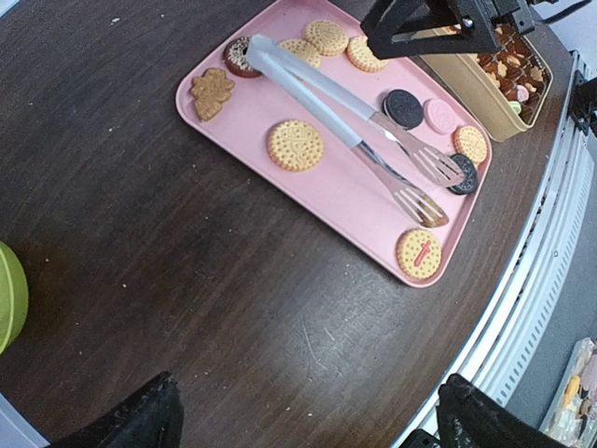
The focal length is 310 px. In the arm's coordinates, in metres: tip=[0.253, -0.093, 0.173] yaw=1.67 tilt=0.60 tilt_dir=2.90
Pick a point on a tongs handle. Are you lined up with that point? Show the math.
Tongs handle: pixel (262, 42)
Spot straight below the gripper: (264, 323)
Gap right in the image ≈ -0.015 m
Gap up in the image ≈ 0.241 m
Image right, in the arm's axes = (cos(yaw), sin(yaw)) = (cos(1.67), sin(1.67)) = (-0.099, 0.995)
Image up, in the arm's axes = (-sin(yaw), cos(yaw)) = (-0.995, -0.099)
Move = gap right × image right + gap up × image up = -0.015 × (-0.099, 0.995) + 0.241 × (-0.995, -0.099) = (-0.238, -0.039) m
Goal = tip + move = (0.253, -0.093) + (-0.238, -0.039) = (0.015, -0.132) m
Length of the move = √((-0.238)² + (-0.039)²) = 0.241 m
Lined up (within 0.02 m)? 0.241 ≥ 0.02, so no
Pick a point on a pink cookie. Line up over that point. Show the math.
Pink cookie: pixel (440, 119)
Spot straight below the gripper: (264, 323)
Gap right in the image ≈ 0.188 m
Gap up in the image ≈ 0.213 m
Image right, in the arm's axes = (cos(yaw), sin(yaw)) = (cos(1.67), sin(1.67)) = (-0.099, 0.995)
Image up, in the arm's axes = (-sin(yaw), cos(yaw)) = (-0.995, -0.099)
Move = gap right × image right + gap up × image up = 0.188 × (-0.099, 0.995) + 0.213 × (-0.995, -0.099) = (-0.231, 0.166) m
Goal = tip + move = (0.253, -0.093) + (-0.231, 0.166) = (0.022, 0.073) m
Length of the move = √((-0.231)² + 0.166²) = 0.284 m
Lined up before moving (within 0.02 m)? 0.284 ≥ 0.02, so no
